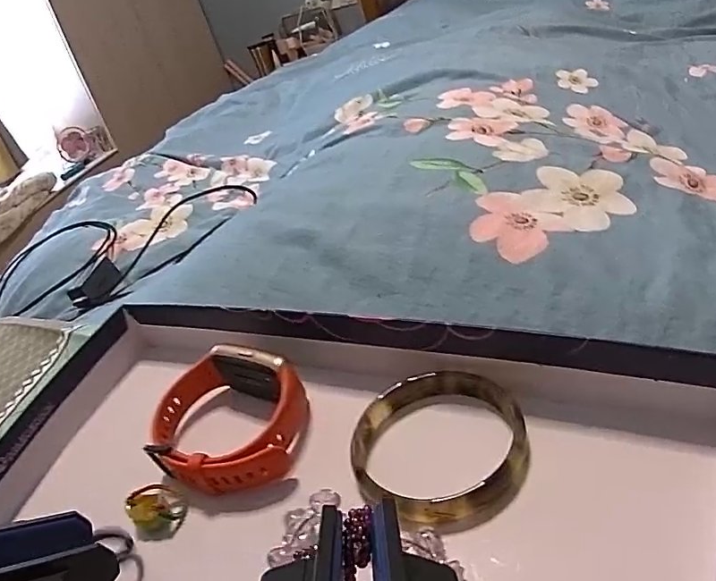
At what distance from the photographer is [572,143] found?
1.694 ft

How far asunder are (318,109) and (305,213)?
508 millimetres

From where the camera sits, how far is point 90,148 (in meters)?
2.297

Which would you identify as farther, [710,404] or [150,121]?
[150,121]

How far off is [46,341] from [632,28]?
4.159 ft

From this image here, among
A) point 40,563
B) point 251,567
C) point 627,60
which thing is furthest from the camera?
point 627,60

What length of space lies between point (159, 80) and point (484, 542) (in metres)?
2.720

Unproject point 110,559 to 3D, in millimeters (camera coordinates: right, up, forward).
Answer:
(-86, -90, 159)

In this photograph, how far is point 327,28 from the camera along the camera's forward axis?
232.1 centimetres

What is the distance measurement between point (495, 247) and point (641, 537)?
0.276 metres

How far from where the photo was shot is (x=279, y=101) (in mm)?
1130

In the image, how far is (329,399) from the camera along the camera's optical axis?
224 mm

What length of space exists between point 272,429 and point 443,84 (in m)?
0.635

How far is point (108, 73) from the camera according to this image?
2190mm

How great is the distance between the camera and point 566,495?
15.9cm

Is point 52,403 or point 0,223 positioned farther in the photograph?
point 0,223

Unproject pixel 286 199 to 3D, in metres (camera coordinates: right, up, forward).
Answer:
(-0.069, 0.091, 0.537)

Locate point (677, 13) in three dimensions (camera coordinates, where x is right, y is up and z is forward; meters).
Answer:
(0.803, 0.752, 1.111)

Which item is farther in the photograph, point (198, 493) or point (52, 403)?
point (52, 403)

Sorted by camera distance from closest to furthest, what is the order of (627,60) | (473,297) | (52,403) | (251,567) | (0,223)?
(251,567)
(52,403)
(473,297)
(627,60)
(0,223)

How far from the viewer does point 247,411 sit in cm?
23.3

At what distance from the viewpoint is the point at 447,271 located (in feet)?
1.303
